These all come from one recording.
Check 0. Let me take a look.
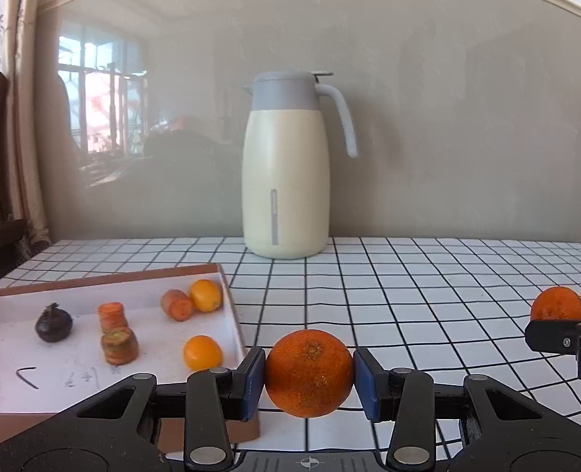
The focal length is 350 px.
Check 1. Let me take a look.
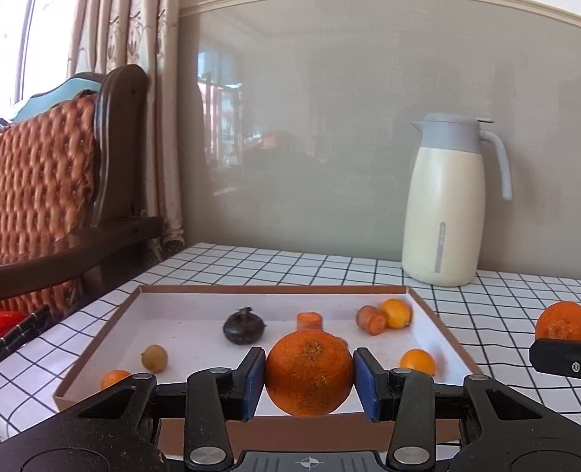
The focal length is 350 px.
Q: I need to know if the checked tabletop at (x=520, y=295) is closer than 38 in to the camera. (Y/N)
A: Y
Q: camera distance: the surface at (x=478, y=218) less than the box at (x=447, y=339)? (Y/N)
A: N
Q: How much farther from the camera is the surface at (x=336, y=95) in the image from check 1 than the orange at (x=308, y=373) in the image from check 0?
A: 20.2 in
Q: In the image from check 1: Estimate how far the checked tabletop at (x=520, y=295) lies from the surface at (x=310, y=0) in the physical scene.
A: ~27.0 in
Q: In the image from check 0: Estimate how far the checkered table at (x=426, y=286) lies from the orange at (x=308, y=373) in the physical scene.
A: ~13.6 in
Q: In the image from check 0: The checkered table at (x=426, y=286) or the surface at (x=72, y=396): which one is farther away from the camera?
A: the checkered table at (x=426, y=286)
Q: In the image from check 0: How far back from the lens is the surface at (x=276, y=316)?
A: ~14.2 in
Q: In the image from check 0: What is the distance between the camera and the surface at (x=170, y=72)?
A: ~22.5 in
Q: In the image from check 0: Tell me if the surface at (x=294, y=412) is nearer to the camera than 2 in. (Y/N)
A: N
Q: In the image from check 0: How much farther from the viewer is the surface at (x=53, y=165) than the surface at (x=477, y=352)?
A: ~13.6 in
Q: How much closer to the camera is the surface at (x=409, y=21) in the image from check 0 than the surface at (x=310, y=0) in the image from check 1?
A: 3.2 in
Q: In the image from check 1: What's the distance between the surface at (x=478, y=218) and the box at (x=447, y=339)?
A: ~11.2 in
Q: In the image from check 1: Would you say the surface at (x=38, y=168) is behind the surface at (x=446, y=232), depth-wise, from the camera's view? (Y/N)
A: Y
